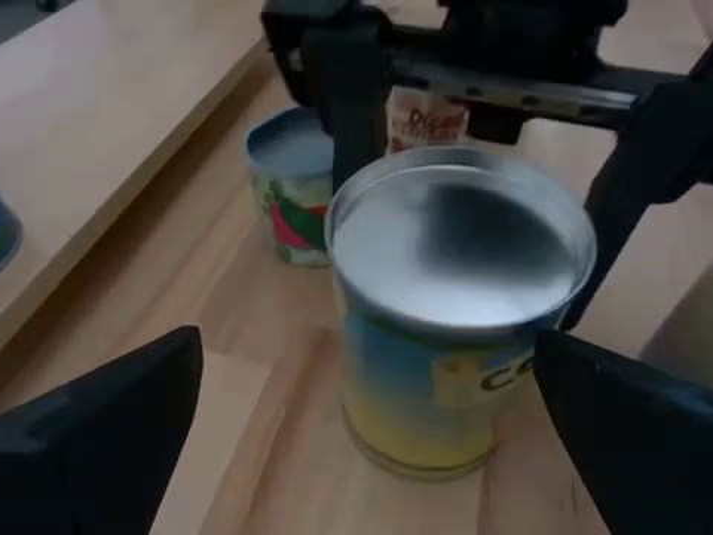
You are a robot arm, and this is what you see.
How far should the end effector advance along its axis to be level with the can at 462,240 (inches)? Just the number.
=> 1.1
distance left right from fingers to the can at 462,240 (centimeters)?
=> 2.4 right
